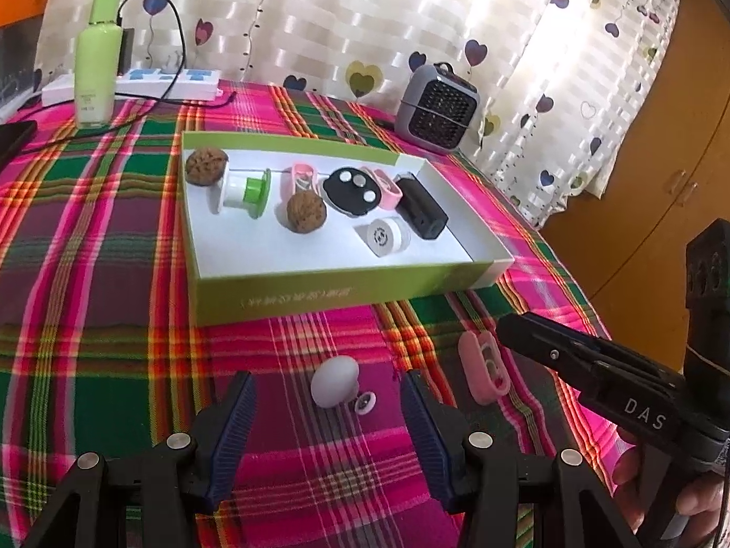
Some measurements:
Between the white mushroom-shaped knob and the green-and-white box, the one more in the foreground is the white mushroom-shaped knob.
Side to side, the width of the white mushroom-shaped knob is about 2.1 cm.
